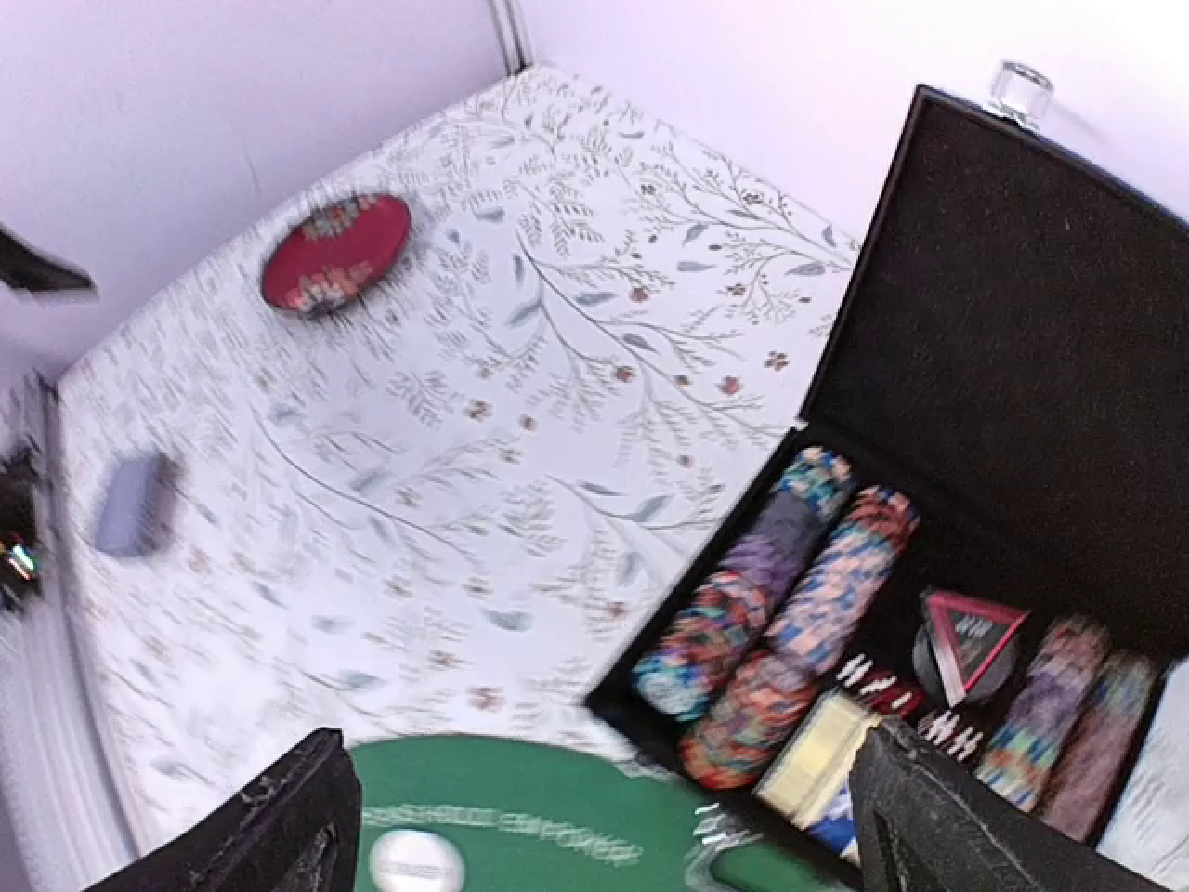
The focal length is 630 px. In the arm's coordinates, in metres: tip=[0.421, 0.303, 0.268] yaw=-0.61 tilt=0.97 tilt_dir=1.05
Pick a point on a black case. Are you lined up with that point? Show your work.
Black case: pixel (1000, 380)
Going straight down, the gripper lands at: (667, 768)
Error right in the picture: about 0.184 m
Error up in the picture: about 0.156 m
Picture right, in the arm's axes = (cos(yaw), sin(yaw)) = (cos(-0.61), sin(-0.61)) = (0.820, -0.573)
Picture up, in the arm's axes = (-sin(yaw), cos(yaw)) = (0.573, 0.820)
Move = error right * picture right + error up * picture up = 0.184 * (0.820, -0.573) + 0.156 * (0.573, 0.820) = (0.240, 0.022) m
New position = tip + move = (0.421, 0.303) + (0.240, 0.022) = (0.661, 0.325) m
Length of the move = sqrt(0.240^2 + 0.022^2) = 0.241 m
Lined up (within 0.02 m)? 0.241 >= 0.02, so no
